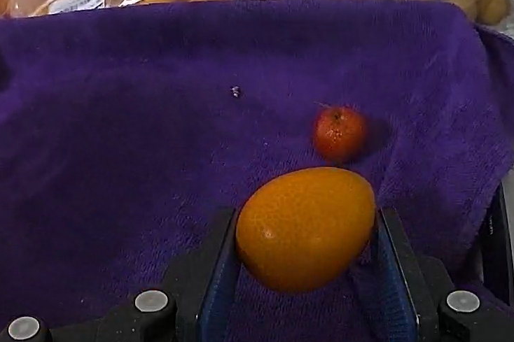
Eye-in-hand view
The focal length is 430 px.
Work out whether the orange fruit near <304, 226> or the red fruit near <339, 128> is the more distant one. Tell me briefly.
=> It would be the red fruit.
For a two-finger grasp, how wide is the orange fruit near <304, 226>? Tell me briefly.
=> Around 3.4 cm across.
